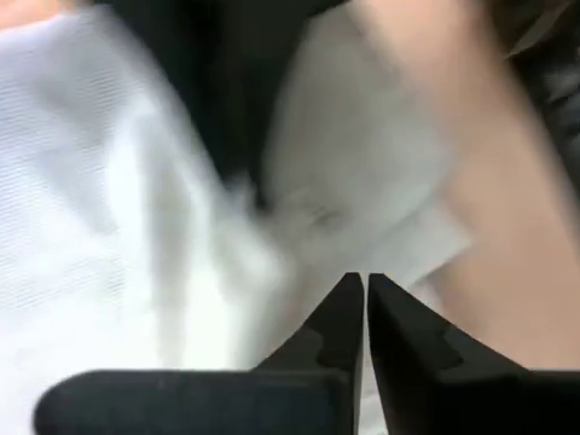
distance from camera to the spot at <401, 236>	7 in
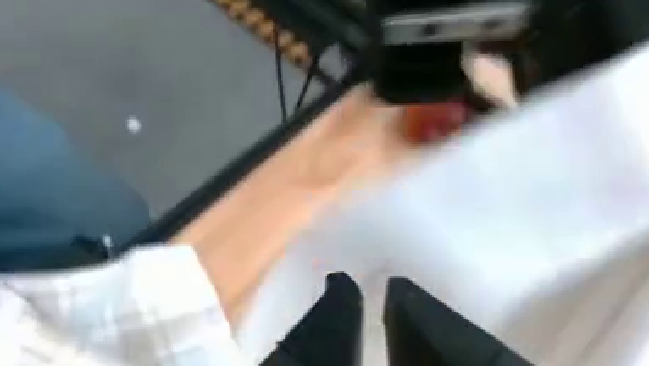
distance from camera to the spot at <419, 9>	7 in
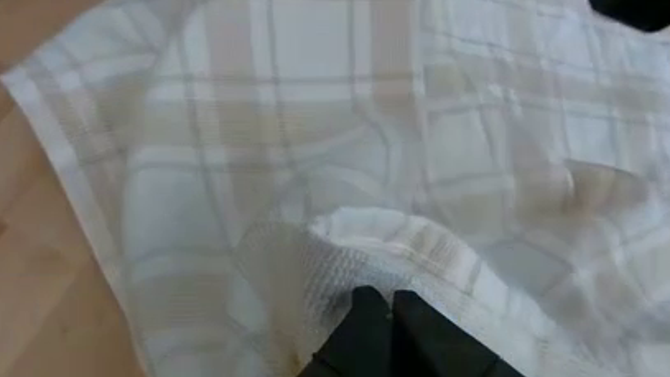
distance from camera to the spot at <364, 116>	10 in
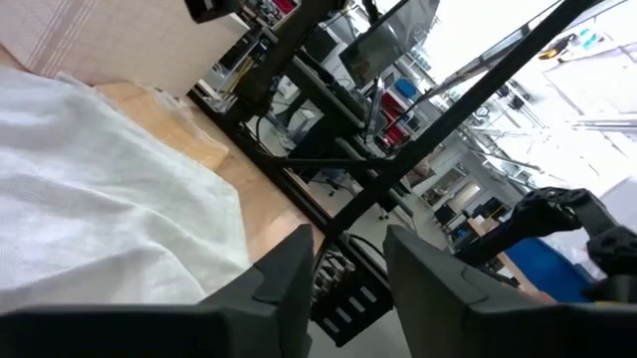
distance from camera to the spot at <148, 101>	21 in
